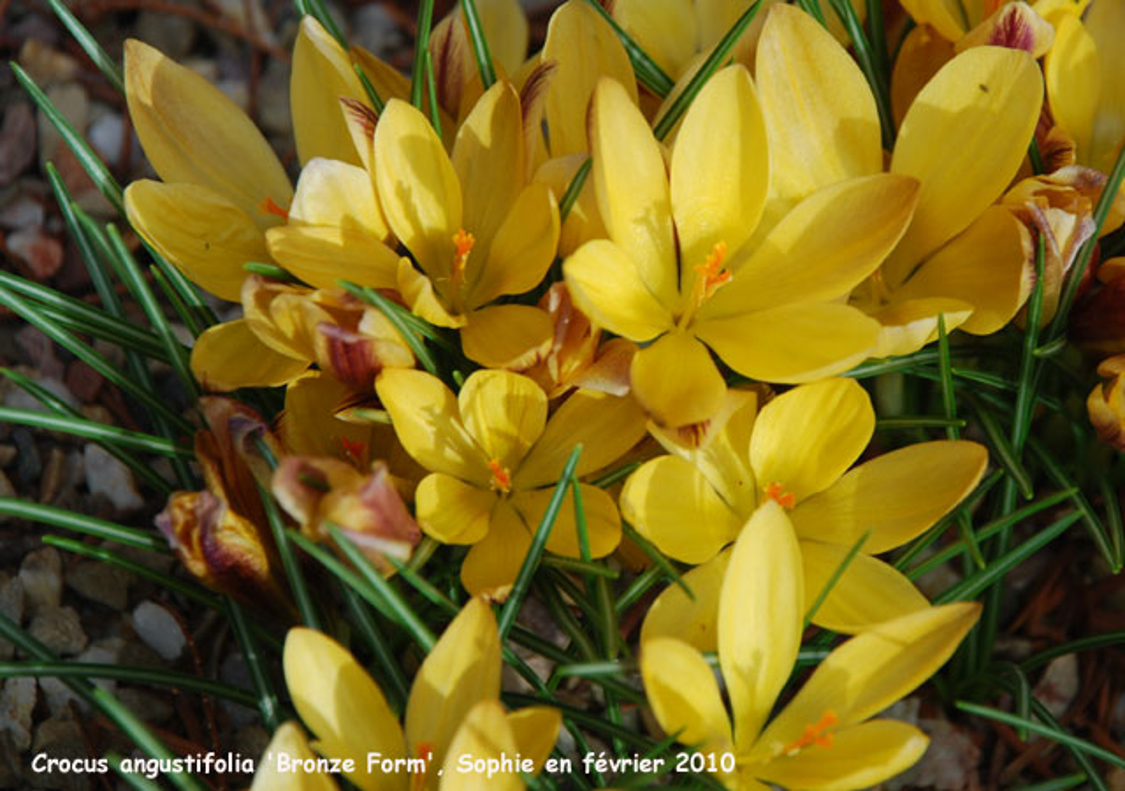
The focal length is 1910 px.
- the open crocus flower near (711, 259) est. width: 5 centimetres
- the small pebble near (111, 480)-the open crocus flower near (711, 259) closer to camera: The open crocus flower
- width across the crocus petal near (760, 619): 1 centimetre
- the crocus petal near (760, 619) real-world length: 3 centimetres
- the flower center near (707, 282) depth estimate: 23 centimetres
